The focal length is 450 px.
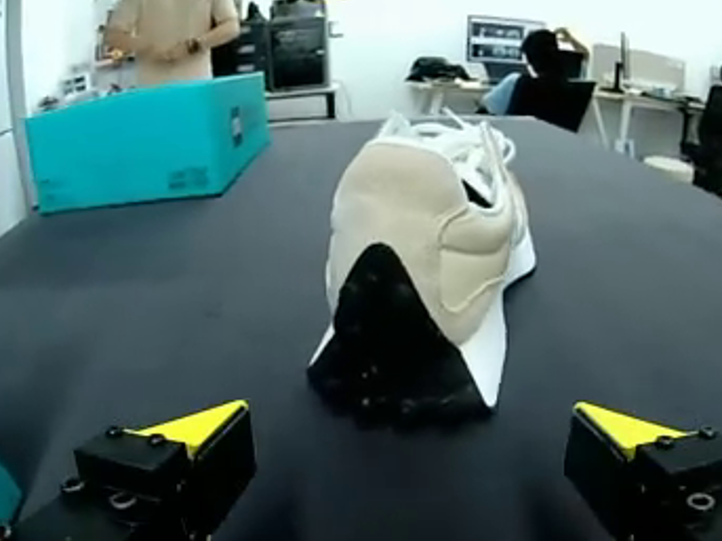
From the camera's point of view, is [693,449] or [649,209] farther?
[649,209]

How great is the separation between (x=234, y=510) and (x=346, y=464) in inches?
2.01

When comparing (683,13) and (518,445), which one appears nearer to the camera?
(518,445)

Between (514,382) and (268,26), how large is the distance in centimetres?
286.0

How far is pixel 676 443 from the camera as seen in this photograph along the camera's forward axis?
0.070 meters

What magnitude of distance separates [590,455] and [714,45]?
15.210ft

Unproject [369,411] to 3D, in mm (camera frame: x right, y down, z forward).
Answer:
(3, 62, 191)

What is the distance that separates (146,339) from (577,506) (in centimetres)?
25.3

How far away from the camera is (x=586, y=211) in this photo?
0.428 m

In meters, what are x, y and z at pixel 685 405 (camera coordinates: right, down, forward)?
(0.160, 0.072, 0.174)

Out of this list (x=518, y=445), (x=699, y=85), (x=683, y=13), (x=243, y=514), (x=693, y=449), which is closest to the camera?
(x=693, y=449)

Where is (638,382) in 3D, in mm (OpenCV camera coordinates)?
(144, 62, 196)

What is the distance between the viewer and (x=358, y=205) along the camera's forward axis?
16.8 centimetres

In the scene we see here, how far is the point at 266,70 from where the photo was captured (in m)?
2.606

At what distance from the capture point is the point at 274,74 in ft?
8.612

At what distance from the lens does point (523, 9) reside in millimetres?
2744

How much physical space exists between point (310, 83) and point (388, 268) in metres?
2.781

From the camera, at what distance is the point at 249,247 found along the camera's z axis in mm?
384

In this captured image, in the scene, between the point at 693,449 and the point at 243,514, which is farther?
the point at 243,514

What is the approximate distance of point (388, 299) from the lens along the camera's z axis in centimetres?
16.3

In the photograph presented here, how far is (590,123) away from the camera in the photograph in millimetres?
2842

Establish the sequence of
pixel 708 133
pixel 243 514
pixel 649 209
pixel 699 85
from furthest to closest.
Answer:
pixel 699 85 > pixel 708 133 > pixel 649 209 > pixel 243 514

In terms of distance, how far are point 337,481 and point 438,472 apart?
4.1 cm
